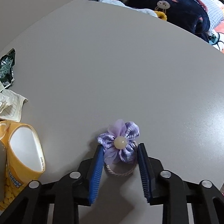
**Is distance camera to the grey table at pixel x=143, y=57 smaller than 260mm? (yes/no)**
yes

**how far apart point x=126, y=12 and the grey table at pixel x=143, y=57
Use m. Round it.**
0.15

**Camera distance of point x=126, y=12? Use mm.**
238

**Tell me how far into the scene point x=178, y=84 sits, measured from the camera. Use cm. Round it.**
15

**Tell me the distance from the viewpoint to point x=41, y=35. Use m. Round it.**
0.24

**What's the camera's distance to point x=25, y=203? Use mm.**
53

